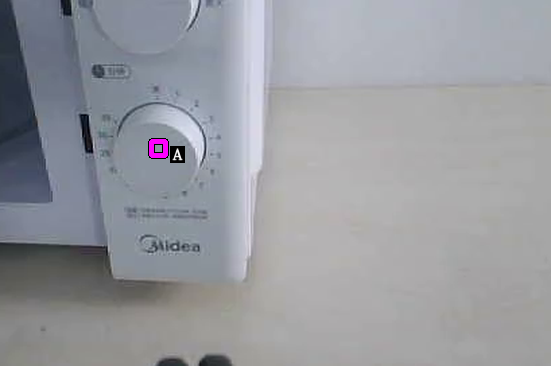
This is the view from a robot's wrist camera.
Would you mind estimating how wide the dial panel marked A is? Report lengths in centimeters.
About 4.3 cm
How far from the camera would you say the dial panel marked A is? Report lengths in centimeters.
About 33.2 cm
